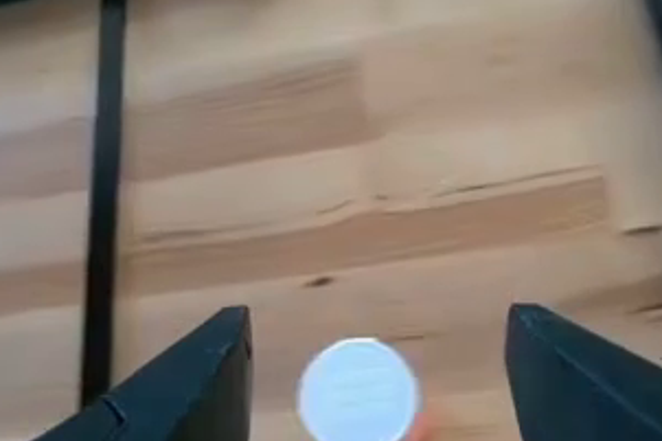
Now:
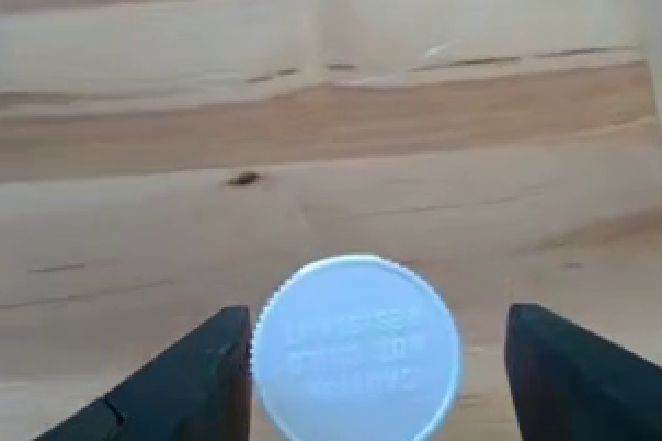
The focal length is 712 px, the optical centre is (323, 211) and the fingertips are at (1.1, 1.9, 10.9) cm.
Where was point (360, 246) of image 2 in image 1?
[402, 324]
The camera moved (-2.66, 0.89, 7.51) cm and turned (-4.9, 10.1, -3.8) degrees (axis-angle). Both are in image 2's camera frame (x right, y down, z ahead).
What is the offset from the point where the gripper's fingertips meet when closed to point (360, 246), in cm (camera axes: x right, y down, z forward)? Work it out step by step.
In image 1: (402, 324)
Lens distortion: small
With the camera's turn undone = (402, 324) rotated by (4.9, -10.1, 3.8) degrees = (270, 263)
Parallax in x = 270 - 360 = -90 px
Pixels from centre = 270 - 323 = -53 px
Depth = (focal length * move right - pixels from centre * move ahead) / parallax = (712 * (-2.66) - (-53) * 7.51) / (-90) = (-1893.92 - (-398.03)) / (-90) = -1495.89 / (-90) = 16.6 cm
Right of the camera = (x - centre x) * depth / focal length = (360 - 323) * 16.6 / 712 = 0.9 cm
Down from the camera = (y - centre y) * depth / focal length = (246 - 211) * 16.6 / 712 = 0.8 cm
From the fingertips = (right, down, depth) - fingertips = (0.9, 0.8, 16.6) - (1.1, 1.9, 10.9) = (-0.2, -1.1, 5.7) cm
Is that point where the fingertips would close? no
